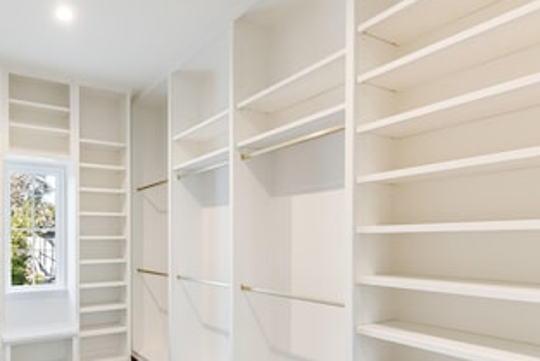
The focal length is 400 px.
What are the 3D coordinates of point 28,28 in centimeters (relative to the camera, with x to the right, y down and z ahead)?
(-168, -105, 260)

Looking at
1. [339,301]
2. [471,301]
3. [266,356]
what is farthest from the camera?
[266,356]

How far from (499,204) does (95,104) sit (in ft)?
11.2

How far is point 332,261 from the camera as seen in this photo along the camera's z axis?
8.09 ft

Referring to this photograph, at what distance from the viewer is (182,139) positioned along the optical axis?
3338mm

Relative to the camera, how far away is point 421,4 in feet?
6.21

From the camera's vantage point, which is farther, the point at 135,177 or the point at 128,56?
the point at 135,177

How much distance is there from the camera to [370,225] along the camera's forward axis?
6.38ft

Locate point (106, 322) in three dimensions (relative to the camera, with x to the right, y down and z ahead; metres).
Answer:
(-1.61, 1.39, 3.53)

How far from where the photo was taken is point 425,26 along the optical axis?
209cm

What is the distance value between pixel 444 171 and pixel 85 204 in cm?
304

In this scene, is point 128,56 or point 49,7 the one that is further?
point 128,56

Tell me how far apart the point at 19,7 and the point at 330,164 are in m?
2.15

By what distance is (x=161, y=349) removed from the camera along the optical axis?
3730 millimetres

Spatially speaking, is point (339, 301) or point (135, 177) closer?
point (339, 301)

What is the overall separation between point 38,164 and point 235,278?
2.26m

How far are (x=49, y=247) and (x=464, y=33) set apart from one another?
3415 mm

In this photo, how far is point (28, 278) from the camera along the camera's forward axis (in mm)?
3213

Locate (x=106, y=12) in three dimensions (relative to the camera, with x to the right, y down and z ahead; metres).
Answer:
(-1.09, -1.07, 2.57)

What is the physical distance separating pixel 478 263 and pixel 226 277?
71.1 inches

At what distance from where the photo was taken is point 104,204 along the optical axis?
3695 millimetres

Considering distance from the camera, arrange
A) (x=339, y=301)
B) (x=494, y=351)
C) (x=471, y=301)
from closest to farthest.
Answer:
(x=494, y=351) → (x=471, y=301) → (x=339, y=301)

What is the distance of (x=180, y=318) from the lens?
3247 mm
